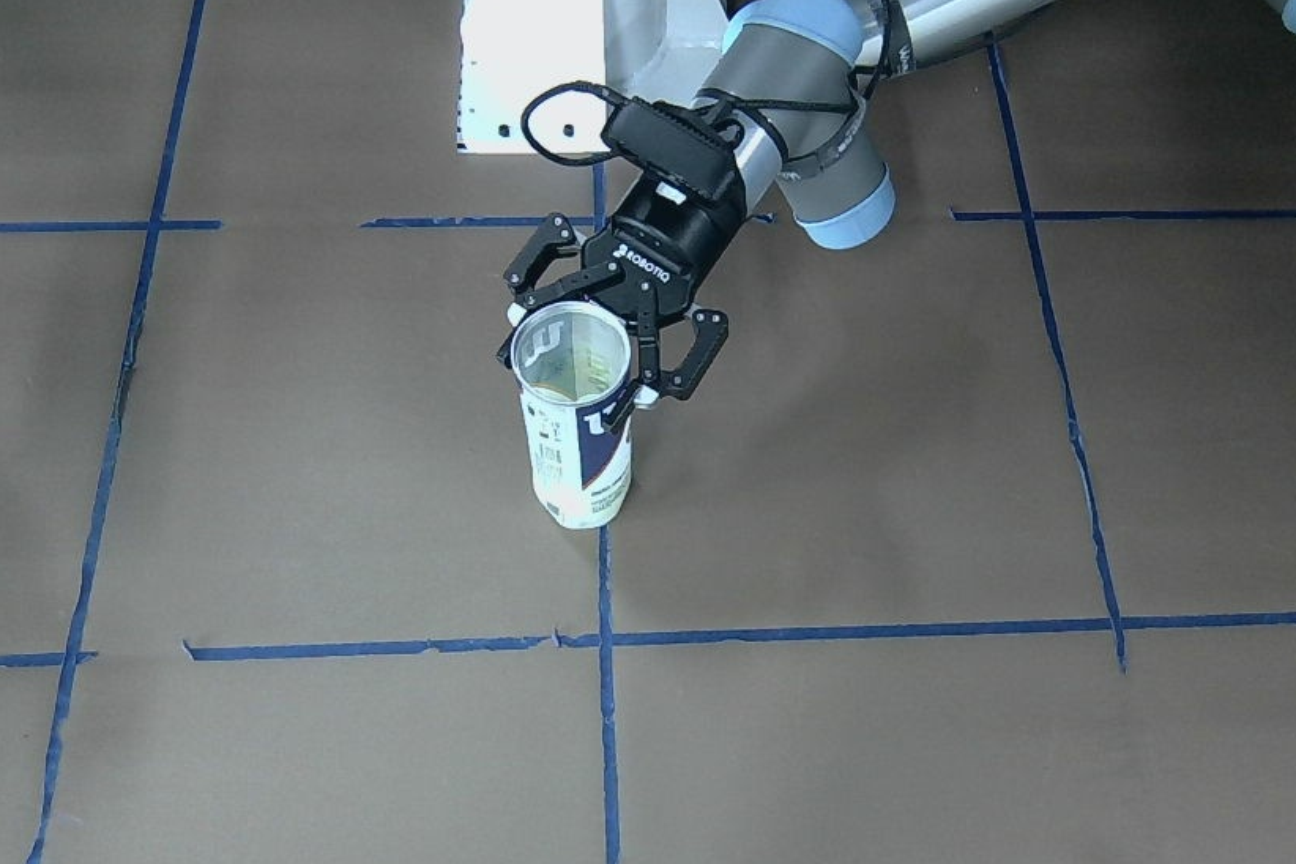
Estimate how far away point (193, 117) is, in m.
1.023
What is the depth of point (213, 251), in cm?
96.4
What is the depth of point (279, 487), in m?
0.875
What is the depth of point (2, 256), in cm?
96.0
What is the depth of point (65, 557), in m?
0.844
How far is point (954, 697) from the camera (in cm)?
82.9
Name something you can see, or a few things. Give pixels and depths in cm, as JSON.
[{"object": "clear tennis ball can", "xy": [571, 358], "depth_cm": 76.0}]
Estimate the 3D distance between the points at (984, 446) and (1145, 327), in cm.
20.1
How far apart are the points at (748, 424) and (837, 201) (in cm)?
20.5
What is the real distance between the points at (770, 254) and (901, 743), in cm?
44.8
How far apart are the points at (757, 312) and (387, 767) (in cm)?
48.9
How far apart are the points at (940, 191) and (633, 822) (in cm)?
64.0
